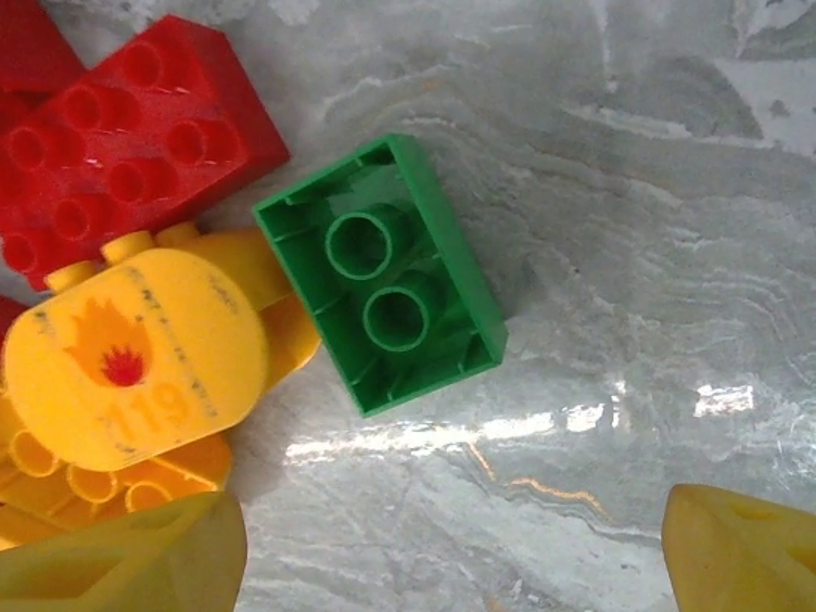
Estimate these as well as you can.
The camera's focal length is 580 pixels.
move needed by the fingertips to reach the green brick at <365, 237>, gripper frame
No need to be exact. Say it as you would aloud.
left by two centimetres / up by three centimetres / forward by five centimetres

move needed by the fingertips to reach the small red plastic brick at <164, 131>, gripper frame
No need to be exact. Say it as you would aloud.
left by six centimetres / up by five centimetres / forward by five centimetres

